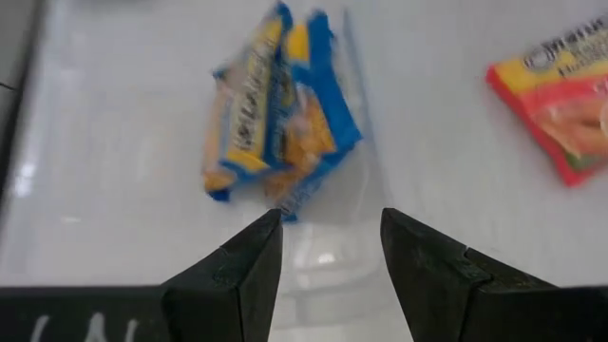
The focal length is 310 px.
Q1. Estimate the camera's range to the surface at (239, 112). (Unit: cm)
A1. 21.5cm

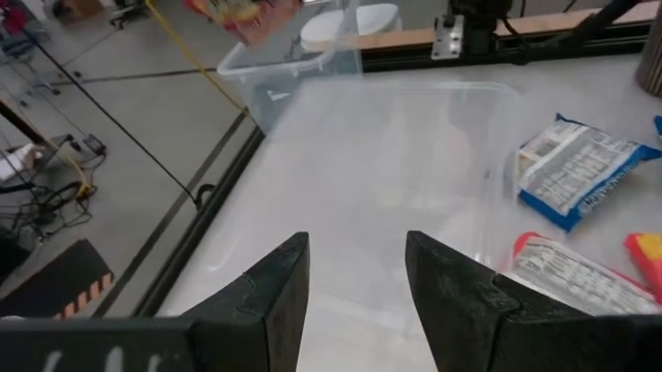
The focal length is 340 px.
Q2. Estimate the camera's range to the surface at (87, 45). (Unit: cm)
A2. 473.6cm

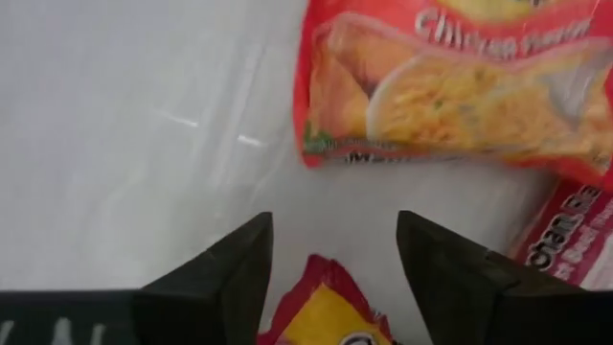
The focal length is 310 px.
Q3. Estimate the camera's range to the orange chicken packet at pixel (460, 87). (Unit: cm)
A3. 11.5cm

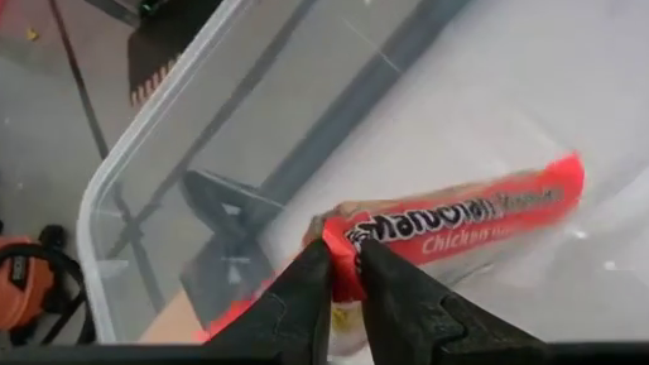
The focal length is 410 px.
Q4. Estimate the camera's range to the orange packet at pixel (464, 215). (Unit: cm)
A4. 12.6cm

